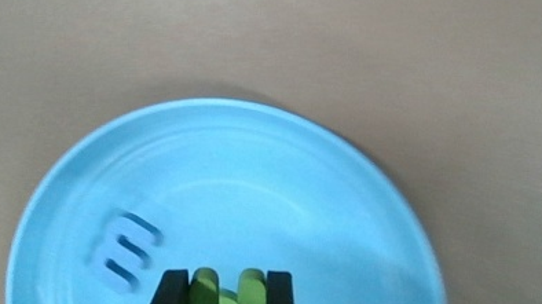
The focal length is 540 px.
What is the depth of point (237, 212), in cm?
25.4
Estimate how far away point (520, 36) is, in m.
0.235
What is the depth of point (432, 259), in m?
0.226
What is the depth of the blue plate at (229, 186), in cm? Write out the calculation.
Actual size ≈ 18.1 cm
Edge pixels: (17, 227), (422, 232)
Size in pixels = √((422 − 17)² + (232 − 227)²) = 405 px
Distance from the camera = focal length × actual size / size in pixels = 540 × 18.1 / 405 = 24.1 cm
